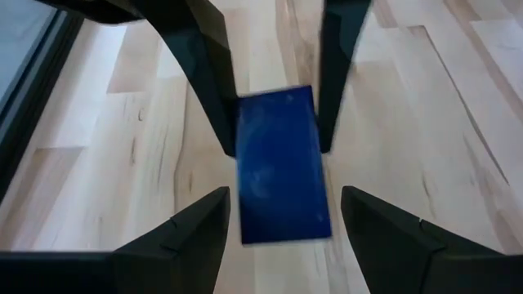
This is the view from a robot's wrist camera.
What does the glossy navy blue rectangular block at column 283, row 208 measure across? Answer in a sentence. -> It measures about 33 mm.
